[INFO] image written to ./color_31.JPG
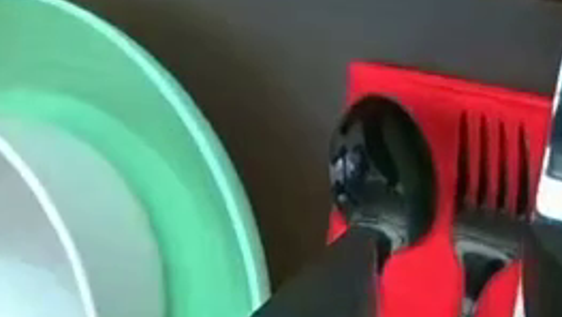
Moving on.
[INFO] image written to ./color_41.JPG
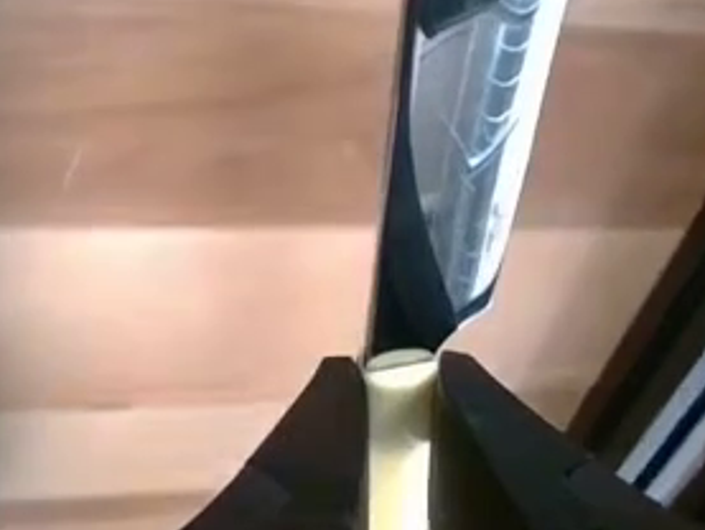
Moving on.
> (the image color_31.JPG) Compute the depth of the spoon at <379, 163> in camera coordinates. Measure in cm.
23.2 cm.
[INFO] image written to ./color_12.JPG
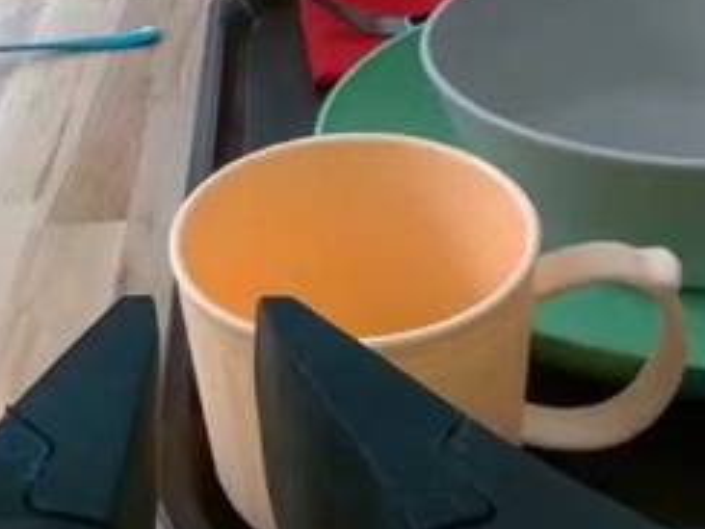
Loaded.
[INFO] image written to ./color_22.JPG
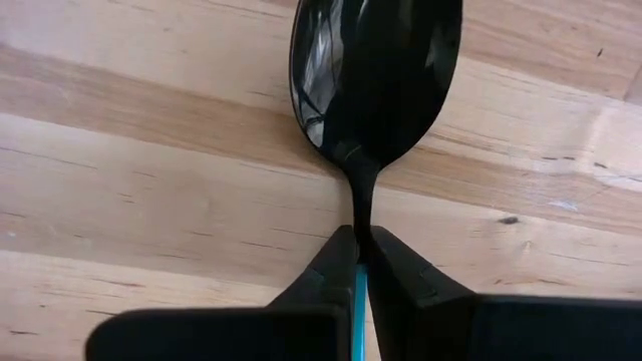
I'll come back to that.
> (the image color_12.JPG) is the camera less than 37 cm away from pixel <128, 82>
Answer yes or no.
No.
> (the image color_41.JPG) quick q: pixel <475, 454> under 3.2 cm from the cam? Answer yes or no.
No.
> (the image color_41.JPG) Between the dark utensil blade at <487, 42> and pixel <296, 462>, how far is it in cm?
4.4 cm.
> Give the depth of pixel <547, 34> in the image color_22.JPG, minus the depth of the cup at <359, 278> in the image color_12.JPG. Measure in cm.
-17.3 cm.
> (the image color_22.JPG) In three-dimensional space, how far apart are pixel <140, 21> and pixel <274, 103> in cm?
4.0 cm.
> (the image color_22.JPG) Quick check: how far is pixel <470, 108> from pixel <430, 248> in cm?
5.0 cm.
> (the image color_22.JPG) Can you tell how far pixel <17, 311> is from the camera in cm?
10.9 cm.
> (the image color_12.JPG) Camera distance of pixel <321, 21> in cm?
52.6 cm.
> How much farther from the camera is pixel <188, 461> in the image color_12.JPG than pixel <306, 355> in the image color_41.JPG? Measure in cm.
8.8 cm.
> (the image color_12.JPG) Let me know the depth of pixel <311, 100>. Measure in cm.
46.5 cm.
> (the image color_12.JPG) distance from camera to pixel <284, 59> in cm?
50.3 cm.
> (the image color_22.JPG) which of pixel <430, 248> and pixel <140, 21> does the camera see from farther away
Pixel <430, 248>.
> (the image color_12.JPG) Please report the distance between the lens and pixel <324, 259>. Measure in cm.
26.6 cm.
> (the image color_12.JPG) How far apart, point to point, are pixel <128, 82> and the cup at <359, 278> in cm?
28.4 cm.
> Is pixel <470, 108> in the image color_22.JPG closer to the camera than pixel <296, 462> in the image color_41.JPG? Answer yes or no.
No.
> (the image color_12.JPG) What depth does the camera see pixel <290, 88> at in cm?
47.5 cm.
